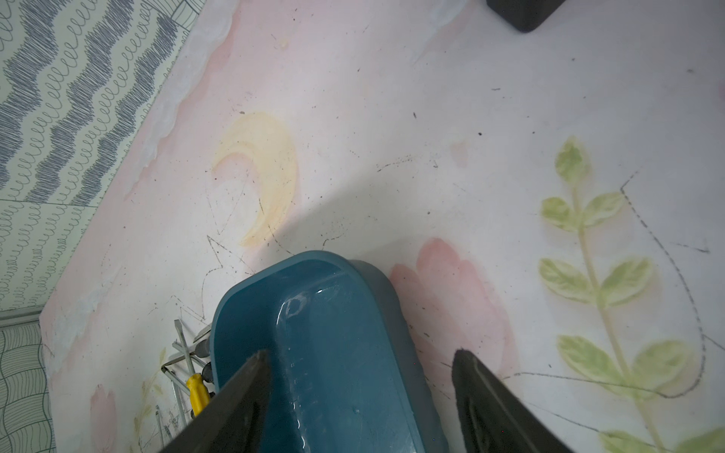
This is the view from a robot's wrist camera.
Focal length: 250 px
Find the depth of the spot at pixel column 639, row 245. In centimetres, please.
14.5 centimeters
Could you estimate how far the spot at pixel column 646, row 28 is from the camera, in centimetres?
14.9 centimeters
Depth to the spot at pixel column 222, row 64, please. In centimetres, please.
34.7 centimeters
